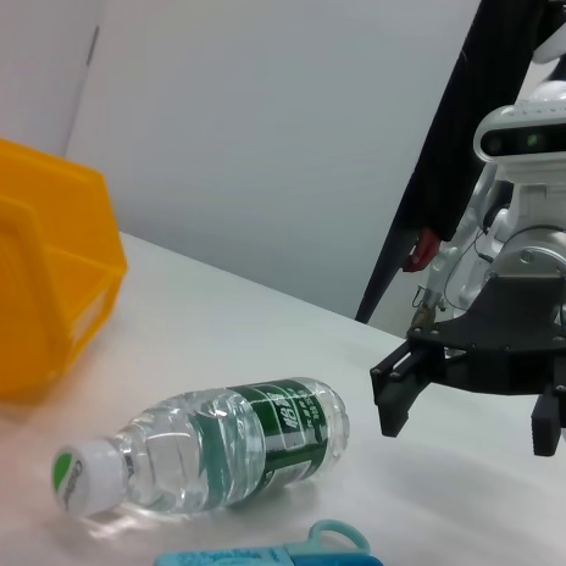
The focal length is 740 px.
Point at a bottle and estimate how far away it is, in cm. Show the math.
Location: (200, 450)
Endpoints: (190, 393), (210, 509)
Apparent size = √((210 − 190)² + (509 − 393)²) = 118 px
Real size ≈ 5.7 cm
Depth = focal length × real size ÷ apparent size = 740 × 5.7 ÷ 118 = 35.7 cm
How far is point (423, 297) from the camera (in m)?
2.42
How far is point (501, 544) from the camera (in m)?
0.46
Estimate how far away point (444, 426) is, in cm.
60.9
